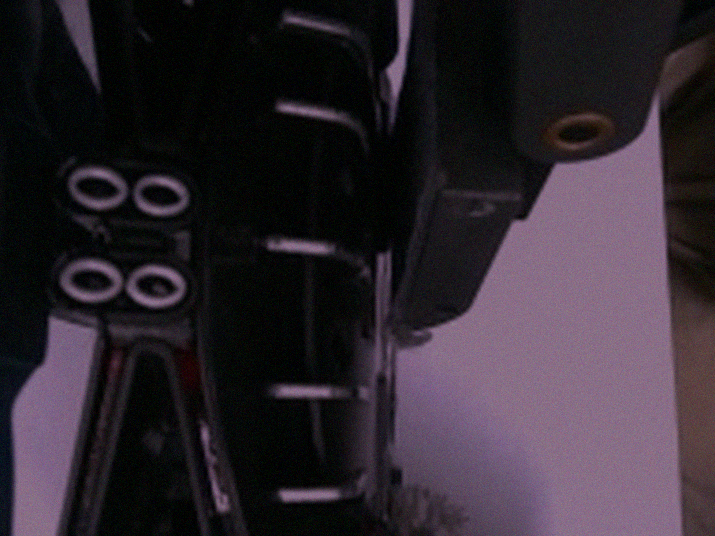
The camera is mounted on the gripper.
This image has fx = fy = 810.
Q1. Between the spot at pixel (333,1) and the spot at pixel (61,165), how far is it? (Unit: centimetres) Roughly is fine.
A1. ~3 cm

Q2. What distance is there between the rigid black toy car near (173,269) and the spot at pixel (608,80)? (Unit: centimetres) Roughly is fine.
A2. ~4 cm

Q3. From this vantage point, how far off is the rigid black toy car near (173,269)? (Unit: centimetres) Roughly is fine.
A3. ~7 cm

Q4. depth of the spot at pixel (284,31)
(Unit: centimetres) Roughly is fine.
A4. ~8 cm

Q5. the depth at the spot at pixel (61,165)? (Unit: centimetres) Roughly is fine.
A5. ~7 cm

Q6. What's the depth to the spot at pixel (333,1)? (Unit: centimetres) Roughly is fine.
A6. ~8 cm

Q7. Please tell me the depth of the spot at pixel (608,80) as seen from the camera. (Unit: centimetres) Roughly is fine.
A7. ~6 cm

